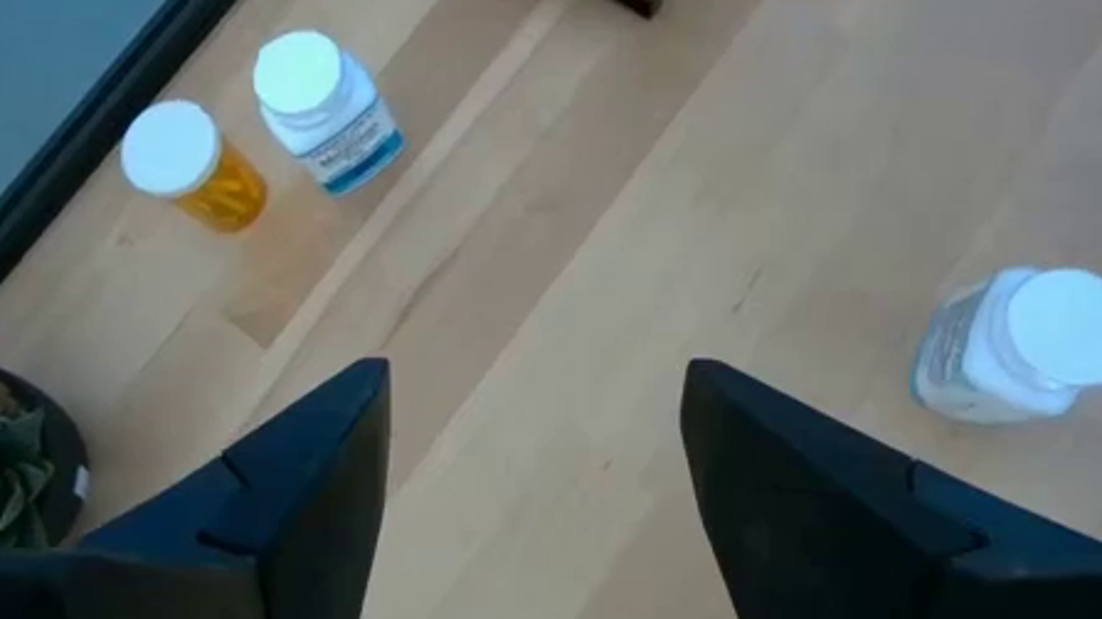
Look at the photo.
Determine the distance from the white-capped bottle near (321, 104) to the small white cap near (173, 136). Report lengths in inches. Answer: Taking depth into account, the white-capped bottle near (321, 104) and the small white cap near (173, 136) are 2.9 inches apart.
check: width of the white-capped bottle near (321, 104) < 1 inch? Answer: no
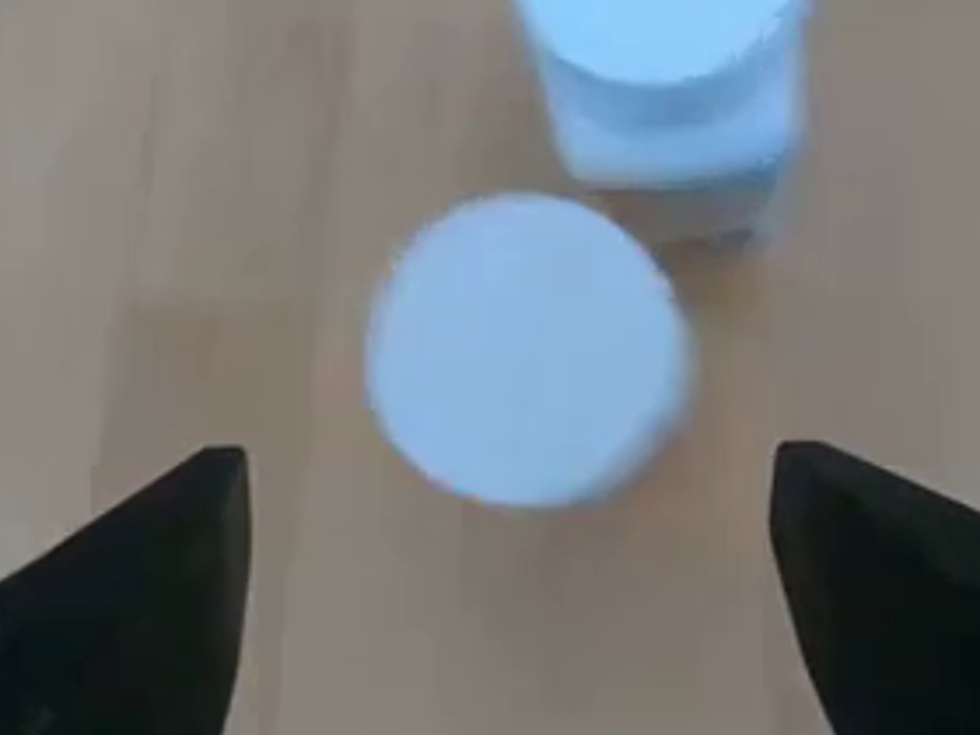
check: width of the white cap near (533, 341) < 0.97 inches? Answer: no
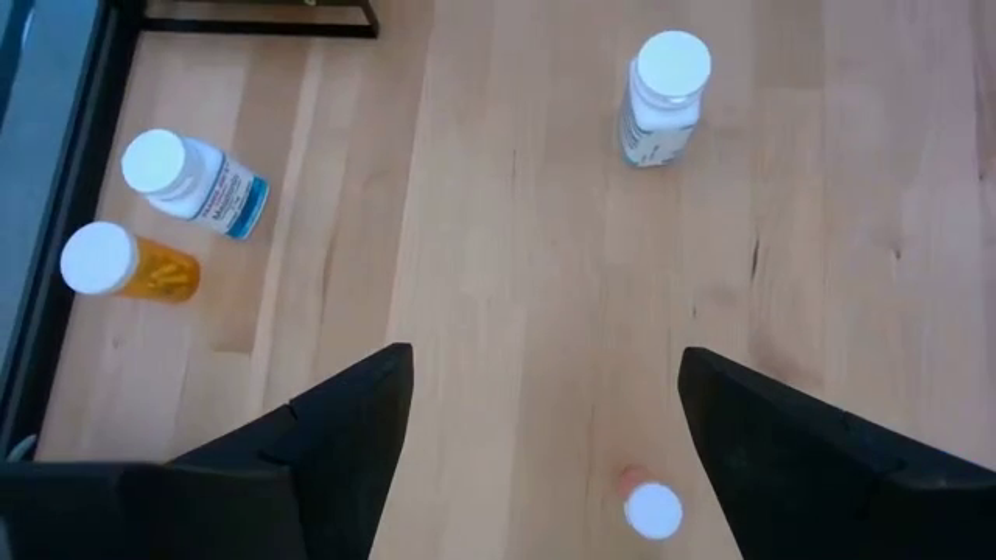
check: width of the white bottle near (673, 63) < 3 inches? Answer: yes
